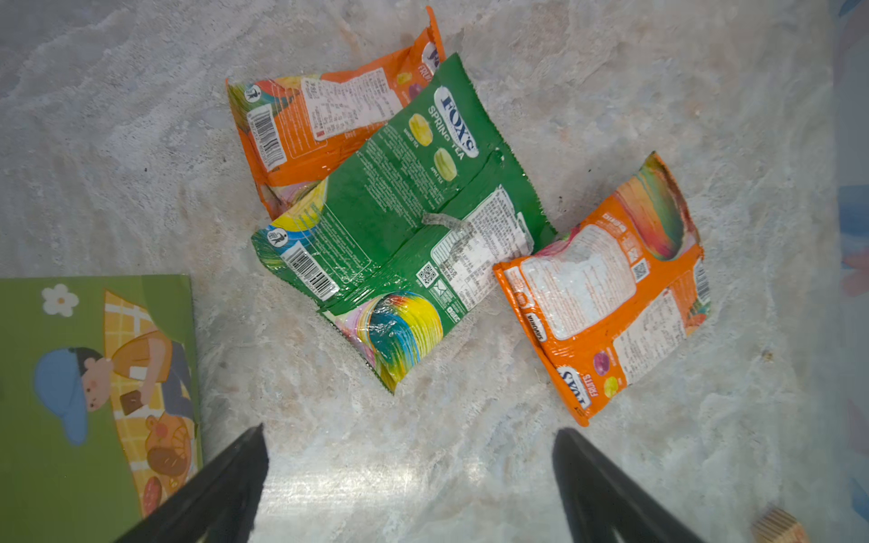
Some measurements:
Prompt: To put the orange packet at (x=608, y=297) where the crinkly green packet at (x=390, y=242) is, should it go right or left in the photo?
Response: Left.

Prompt: Is it true that advancing the gripper 0.21 m would make its fingertips undershoot the crinkly green packet at (x=390, y=242)?
Response: No.

